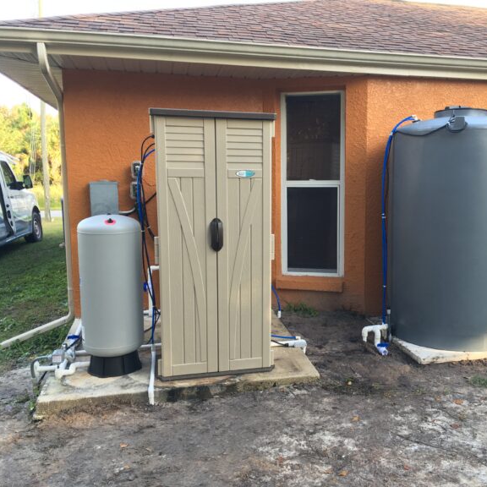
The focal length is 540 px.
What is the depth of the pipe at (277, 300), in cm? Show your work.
Opposite edges: (273, 283), (280, 317)
True span ≈ 33.6 cm
Apparent span = √((280 - 273)² + (317 - 283)²) = 35 px
Distance = focal length · true span / apparent span = 540 · 33.6 / 35 = 518.4 cm
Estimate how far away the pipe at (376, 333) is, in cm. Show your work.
Opposite edges: (361, 334), (385, 334)
True span ≈ 22.0 cm
Apparent span = 385 - 361 = 24 px
Distance = focal length · true span / apparent span = 540 · 22.0 / 24 = 495.0 cm
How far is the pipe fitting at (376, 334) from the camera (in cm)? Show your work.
Opposite edges: (361, 334), (385, 334)
True span ≈ 22.1 cm
Apparent span = 385 - 361 = 24 px
Distance = focal length · true span / apparent span = 540 · 22.1 / 24 = 497.2 cm
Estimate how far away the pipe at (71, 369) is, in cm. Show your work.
Opposite edges: (54, 374), (88, 361)
True span ≈ 25.7 cm
Apparent span = √((88 - 54)² + (374 - 361)²) = 36 px
Distance = focal length · true span / apparent span = 540 · 25.7 / 36 = 385.5 cm
